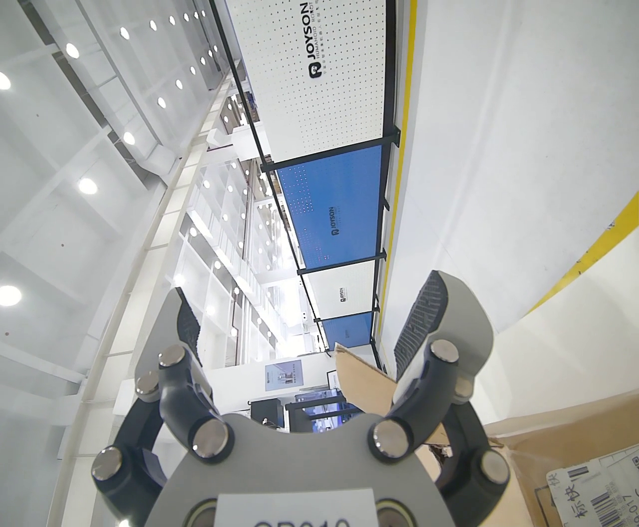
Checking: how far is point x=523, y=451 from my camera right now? Approximately 12.9 centimetres.
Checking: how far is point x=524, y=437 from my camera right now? Approximately 13.3 centimetres.
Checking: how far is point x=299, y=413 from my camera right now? Approximately 88.6 centimetres.
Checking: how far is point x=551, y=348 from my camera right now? Approximately 25.9 centimetres.
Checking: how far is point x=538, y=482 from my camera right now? Approximately 12.0 centimetres.
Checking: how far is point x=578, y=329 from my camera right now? Approximately 21.9 centimetres.
